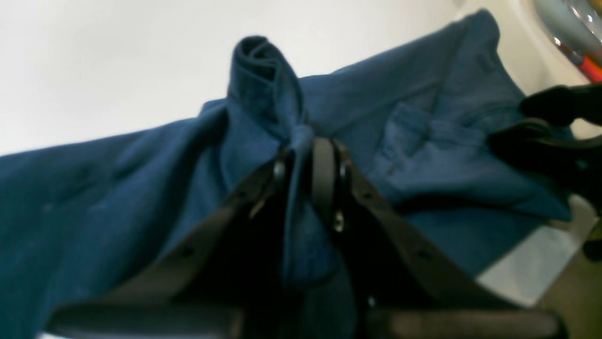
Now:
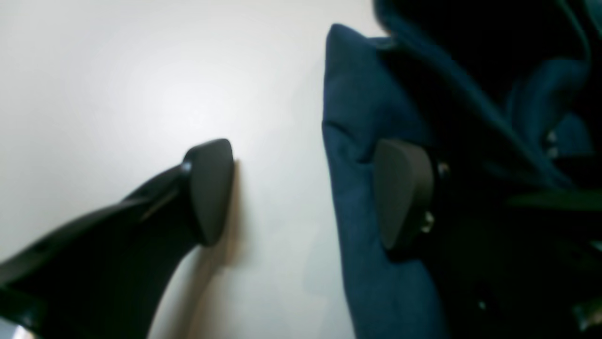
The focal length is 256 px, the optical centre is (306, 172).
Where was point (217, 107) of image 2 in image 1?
out of view
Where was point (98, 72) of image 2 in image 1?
out of view
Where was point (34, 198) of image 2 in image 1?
out of view
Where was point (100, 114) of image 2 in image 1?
out of view
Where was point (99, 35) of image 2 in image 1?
out of view
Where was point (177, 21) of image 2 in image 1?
out of view
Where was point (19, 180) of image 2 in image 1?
out of view
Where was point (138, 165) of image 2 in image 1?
out of view
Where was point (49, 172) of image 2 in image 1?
out of view
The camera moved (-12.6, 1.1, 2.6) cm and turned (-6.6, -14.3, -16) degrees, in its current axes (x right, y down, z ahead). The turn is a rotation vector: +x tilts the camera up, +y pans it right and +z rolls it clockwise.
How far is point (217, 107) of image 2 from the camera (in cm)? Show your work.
Same point in image 1: out of view, so can't triangulate
Depth ≈ 13.8 cm
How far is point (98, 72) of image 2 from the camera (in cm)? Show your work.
Same point in image 1: out of view, so can't triangulate
Depth ≈ 13.6 cm
